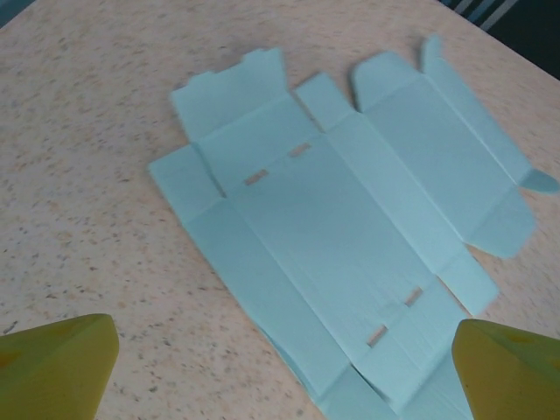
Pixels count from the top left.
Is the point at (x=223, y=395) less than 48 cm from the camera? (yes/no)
yes
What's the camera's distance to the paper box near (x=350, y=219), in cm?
about 27.0 cm
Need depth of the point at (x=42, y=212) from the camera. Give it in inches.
about 8.3 in
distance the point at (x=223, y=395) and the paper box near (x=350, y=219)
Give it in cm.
about 15.3 cm
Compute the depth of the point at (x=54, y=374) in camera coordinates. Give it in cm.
about 7.0 cm
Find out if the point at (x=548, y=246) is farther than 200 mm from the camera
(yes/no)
yes
